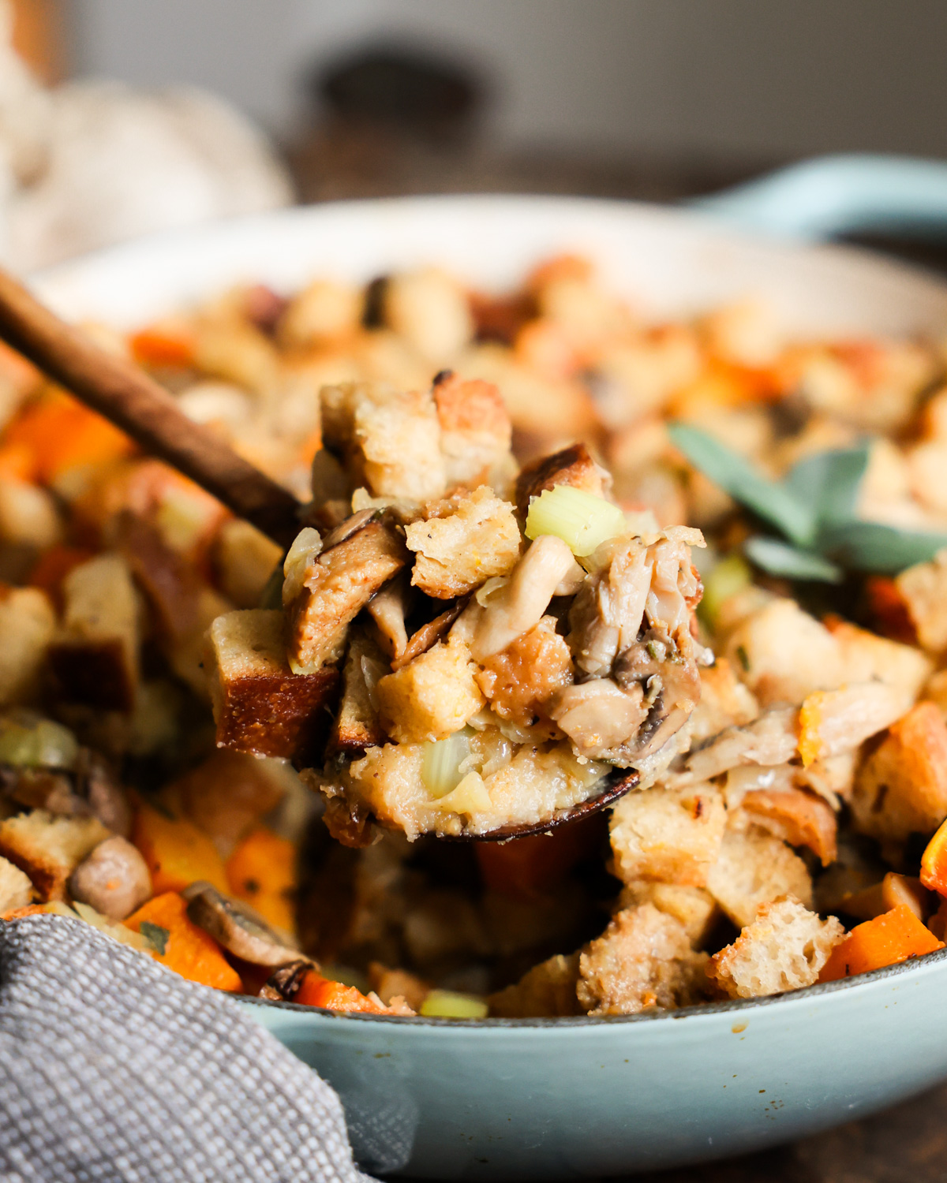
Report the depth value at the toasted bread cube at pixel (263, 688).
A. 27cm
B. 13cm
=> A
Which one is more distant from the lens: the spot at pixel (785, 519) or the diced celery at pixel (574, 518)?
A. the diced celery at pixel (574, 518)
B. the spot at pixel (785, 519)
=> B
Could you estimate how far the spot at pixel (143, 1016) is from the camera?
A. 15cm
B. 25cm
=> B
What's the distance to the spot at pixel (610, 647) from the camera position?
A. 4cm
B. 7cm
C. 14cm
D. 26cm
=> D
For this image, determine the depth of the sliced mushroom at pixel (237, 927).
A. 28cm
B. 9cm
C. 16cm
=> A
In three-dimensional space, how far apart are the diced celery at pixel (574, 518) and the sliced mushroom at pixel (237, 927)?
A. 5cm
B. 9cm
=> B
